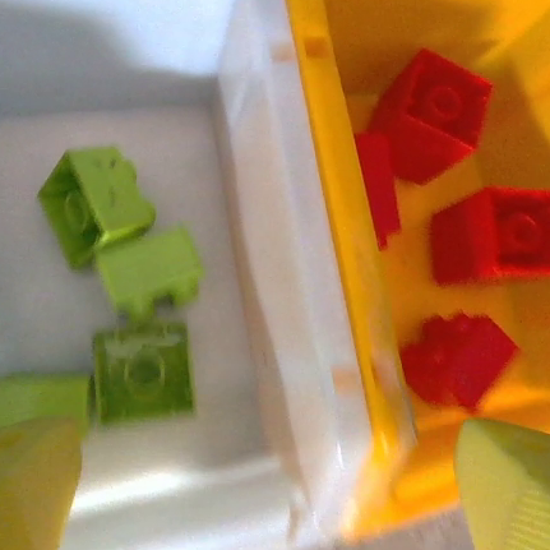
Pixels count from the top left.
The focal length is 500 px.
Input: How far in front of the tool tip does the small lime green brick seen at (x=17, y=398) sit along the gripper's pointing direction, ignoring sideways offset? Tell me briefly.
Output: About 1.7 inches along the axis.
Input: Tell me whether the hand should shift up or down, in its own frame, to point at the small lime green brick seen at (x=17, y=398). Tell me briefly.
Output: The gripper should go down.
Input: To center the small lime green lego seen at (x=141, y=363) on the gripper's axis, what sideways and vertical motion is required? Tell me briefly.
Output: Shift 1.6 inches left and 1.2 inches down.
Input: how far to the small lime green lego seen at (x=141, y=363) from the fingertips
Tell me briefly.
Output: Estimated at 3.1 inches.
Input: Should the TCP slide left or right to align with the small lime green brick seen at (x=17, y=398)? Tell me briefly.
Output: Left.
